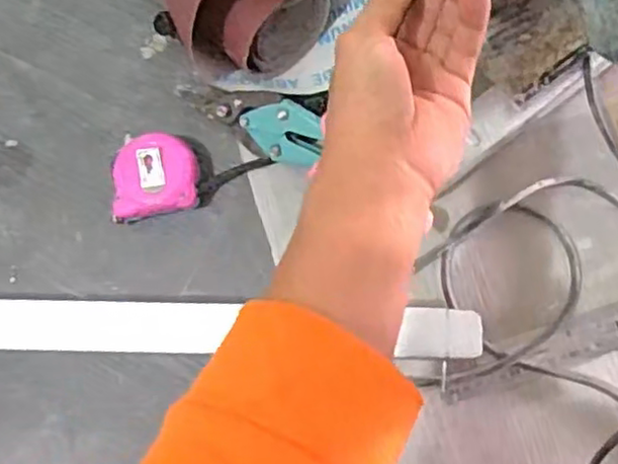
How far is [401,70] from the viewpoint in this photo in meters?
0.351

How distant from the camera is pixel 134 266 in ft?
1.943

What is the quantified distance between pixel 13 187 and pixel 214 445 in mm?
421

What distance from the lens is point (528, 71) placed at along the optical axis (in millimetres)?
518

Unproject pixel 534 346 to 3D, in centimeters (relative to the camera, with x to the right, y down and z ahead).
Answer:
(17.8, 9.0, 53.8)

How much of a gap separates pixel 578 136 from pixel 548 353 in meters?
0.179

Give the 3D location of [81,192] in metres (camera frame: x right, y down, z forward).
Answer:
(-0.190, -0.033, 0.602)

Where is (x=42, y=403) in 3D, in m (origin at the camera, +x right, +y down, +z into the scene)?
(-0.211, 0.137, 0.577)

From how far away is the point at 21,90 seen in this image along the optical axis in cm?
61.3

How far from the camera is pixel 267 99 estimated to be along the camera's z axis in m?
0.558

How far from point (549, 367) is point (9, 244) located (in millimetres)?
452

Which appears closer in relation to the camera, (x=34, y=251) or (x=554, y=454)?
(x=554, y=454)

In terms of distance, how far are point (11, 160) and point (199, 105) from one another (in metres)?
0.168

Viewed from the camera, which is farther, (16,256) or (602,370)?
(16,256)

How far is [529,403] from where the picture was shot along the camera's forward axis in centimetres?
53.4

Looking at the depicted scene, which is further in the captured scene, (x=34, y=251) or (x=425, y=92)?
(x=34, y=251)

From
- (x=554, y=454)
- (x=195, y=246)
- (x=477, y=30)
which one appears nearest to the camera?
(x=477, y=30)

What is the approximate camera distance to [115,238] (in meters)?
0.595

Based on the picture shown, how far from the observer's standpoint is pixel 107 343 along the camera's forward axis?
0.577 meters

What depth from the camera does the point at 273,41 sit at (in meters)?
0.576

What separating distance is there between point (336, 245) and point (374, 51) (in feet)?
0.342

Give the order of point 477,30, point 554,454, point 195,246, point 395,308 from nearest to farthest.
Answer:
point 395,308
point 477,30
point 554,454
point 195,246

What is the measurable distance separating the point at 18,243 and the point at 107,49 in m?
0.181
